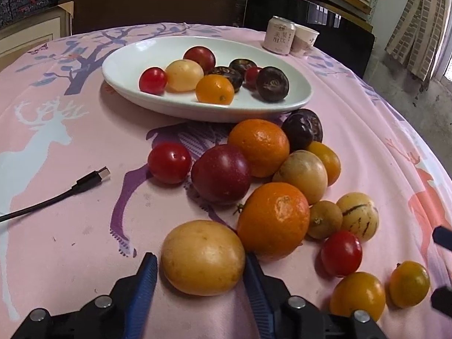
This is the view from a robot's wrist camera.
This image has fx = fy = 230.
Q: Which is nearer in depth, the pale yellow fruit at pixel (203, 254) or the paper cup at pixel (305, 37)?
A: The pale yellow fruit.
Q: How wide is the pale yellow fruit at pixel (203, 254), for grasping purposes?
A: About 0.042 m.
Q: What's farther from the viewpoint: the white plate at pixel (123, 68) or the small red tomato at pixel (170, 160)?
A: The white plate.
